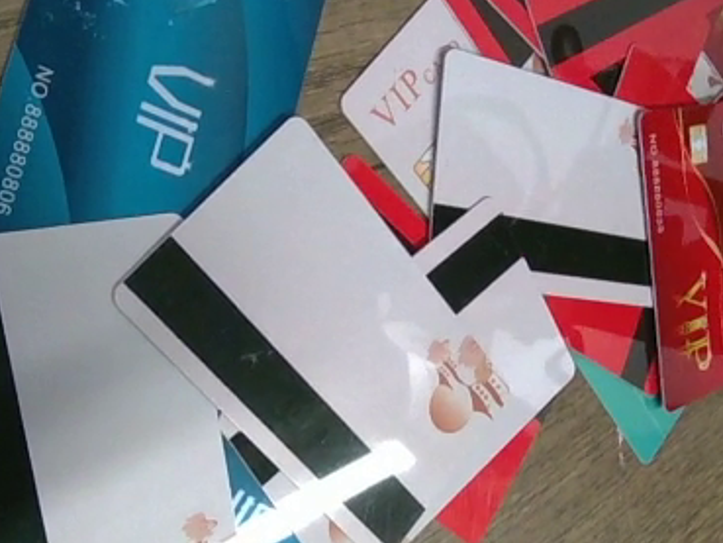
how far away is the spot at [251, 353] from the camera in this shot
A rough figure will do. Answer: Around 15 cm.
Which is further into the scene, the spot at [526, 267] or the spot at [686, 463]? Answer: The spot at [686, 463].
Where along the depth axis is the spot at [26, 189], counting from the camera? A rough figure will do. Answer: Around 13 cm.
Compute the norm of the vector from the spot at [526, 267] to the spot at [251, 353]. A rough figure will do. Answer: Around 8 cm.
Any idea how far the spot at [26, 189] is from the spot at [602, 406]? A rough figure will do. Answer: Around 16 cm.
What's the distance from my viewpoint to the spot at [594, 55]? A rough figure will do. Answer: Around 21 cm.
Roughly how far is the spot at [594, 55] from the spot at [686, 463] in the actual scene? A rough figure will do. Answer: Around 12 cm.
